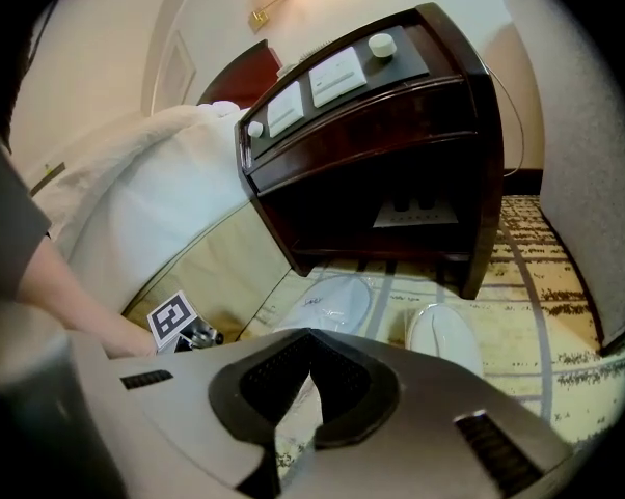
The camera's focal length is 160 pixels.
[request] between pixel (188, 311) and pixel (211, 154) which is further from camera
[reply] Pixel (211, 154).
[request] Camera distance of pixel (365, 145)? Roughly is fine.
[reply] 8 inches.
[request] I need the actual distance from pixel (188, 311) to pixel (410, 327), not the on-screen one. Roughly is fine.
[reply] 13 inches.
